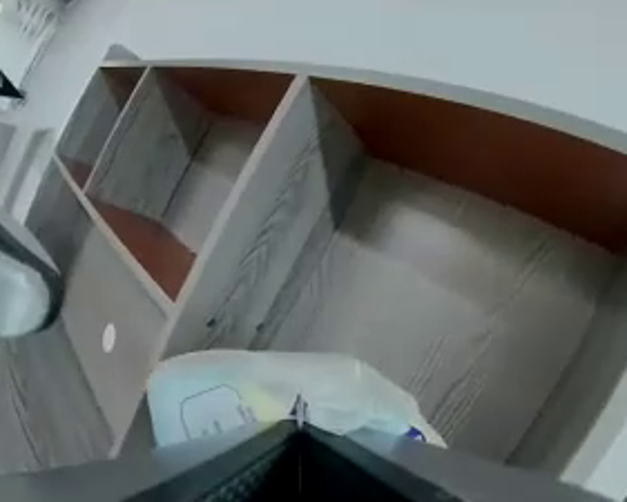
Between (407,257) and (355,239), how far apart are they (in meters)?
0.056

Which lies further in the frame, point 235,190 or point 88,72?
point 88,72

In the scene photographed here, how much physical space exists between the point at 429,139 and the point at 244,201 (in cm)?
14.3

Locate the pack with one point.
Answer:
(248,396)

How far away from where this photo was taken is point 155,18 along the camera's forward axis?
86.0cm

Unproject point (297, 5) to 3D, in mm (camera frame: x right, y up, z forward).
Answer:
(-25, 408, 490)

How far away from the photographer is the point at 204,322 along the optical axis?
26.4 cm

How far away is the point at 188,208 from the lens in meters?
0.490

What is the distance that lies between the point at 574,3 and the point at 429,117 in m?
0.282

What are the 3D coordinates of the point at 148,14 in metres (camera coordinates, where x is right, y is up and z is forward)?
(-0.542, 0.787, 0.917)

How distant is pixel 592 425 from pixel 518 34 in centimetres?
36.6

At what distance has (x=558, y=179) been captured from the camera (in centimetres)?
17.8

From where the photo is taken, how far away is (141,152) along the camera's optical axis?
1.482 feet

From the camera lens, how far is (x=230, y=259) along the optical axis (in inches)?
10.18

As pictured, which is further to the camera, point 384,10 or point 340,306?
point 384,10

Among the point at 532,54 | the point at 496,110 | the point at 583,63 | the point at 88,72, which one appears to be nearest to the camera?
the point at 496,110

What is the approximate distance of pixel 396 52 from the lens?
14.33 inches

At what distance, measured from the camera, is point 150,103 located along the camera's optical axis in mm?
429
